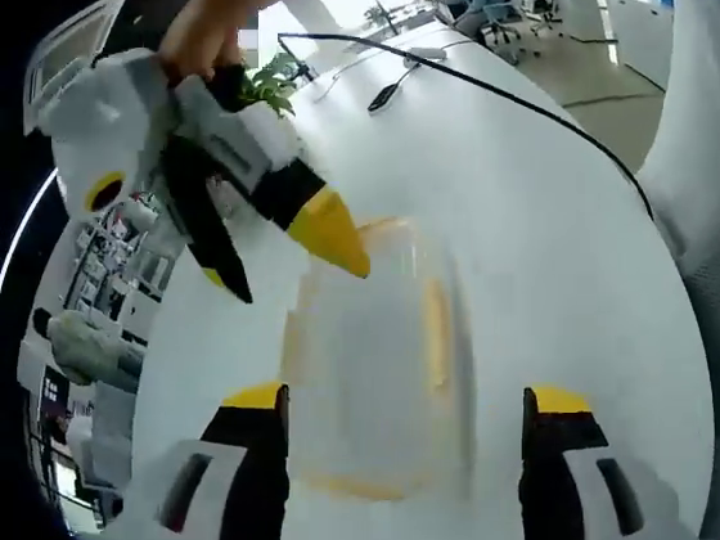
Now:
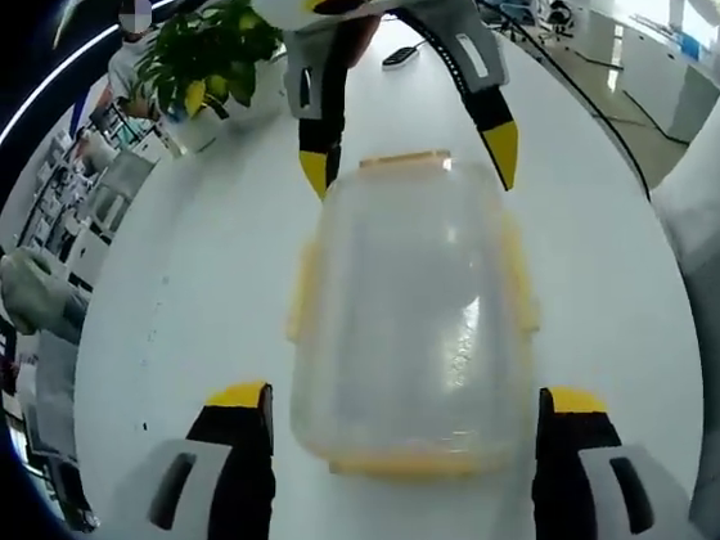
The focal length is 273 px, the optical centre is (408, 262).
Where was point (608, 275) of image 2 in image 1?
[583, 297]
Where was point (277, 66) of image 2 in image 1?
hidden
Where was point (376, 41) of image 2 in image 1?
[366, 83]
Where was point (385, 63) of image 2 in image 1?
[370, 109]
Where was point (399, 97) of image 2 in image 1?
[383, 144]
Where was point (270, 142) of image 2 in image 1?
hidden
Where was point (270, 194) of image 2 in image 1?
[283, 260]
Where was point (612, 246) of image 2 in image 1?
[589, 262]
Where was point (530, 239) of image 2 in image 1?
[496, 274]
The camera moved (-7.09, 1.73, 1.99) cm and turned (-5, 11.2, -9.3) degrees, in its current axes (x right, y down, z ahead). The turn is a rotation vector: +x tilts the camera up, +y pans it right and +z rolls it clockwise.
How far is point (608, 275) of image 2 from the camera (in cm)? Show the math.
Same point in image 1: (583, 297)
Lens distortion: too large to triangulate
Estimated depth ≈ 17.5 cm
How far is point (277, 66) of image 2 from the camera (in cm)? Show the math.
Same point in image 1: hidden, so can't triangulate
Estimated depth ≈ 35.5 cm
